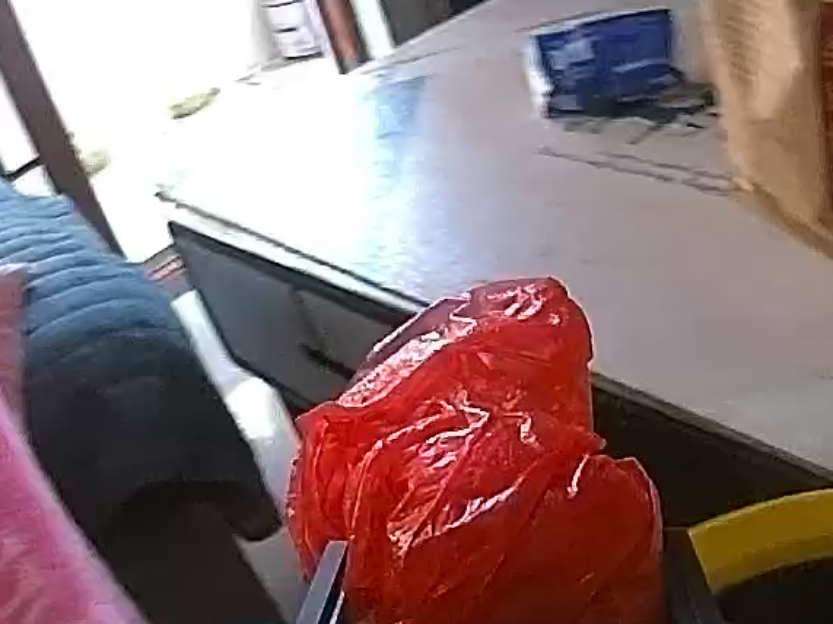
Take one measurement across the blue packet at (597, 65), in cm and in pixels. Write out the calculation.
True size ≈ 15.1 cm
Endpoints: (530, 76), (672, 53)
Size in pixels = √((672 - 530)² + (76 - 53)²) = 144 px
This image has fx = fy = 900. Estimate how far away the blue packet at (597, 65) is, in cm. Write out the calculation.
Distance from the camera = focal length · true size / size in pixels = 900 · 15.1 / 144 = 94.4 cm
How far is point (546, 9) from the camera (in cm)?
124.1
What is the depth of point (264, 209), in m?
0.922
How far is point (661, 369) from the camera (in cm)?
56.6
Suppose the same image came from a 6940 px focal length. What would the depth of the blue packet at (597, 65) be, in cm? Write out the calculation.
Distance from the camera = focal length · true size / size in pixels = 6940 · 15.1 / 144 = 727.7 cm
